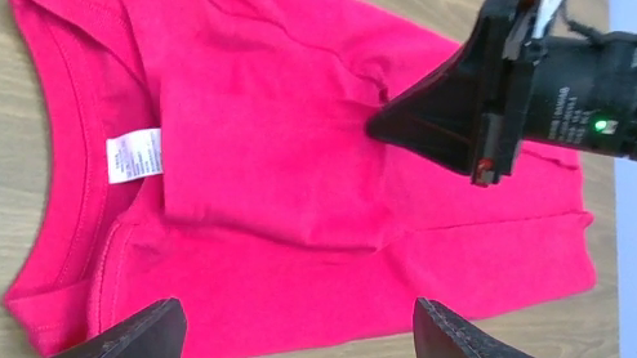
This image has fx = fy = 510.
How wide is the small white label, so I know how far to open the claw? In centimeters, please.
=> 2.8 cm
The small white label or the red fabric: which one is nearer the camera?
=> the small white label
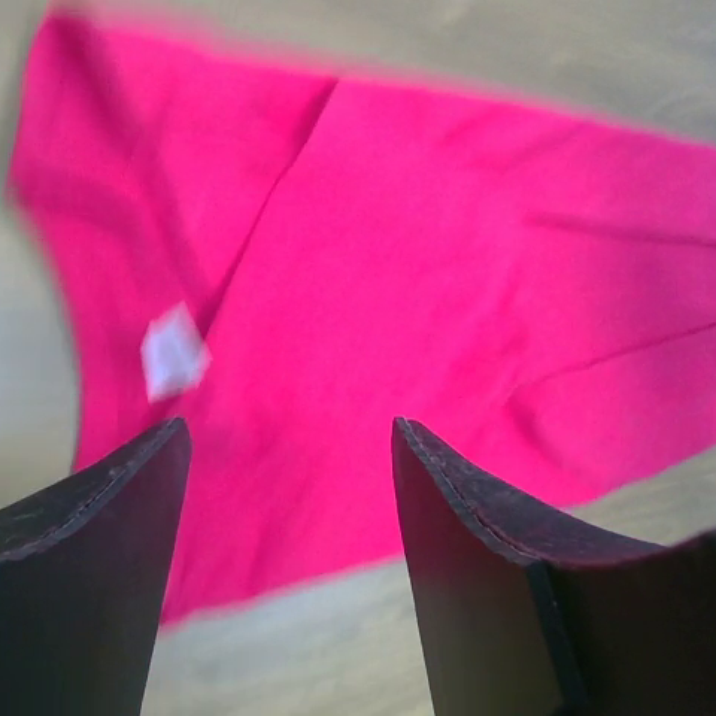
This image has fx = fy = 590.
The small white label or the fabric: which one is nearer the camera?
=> the small white label
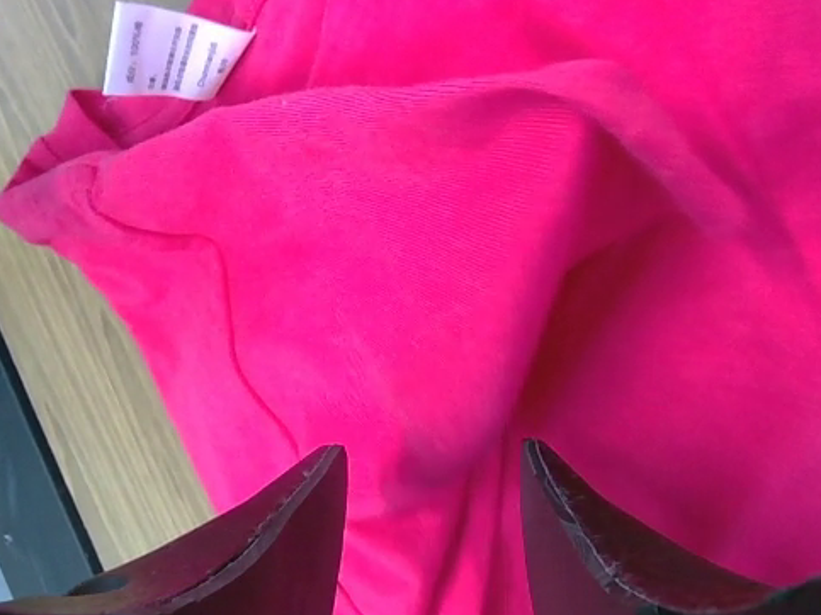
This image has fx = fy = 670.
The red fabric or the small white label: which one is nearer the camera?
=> the red fabric
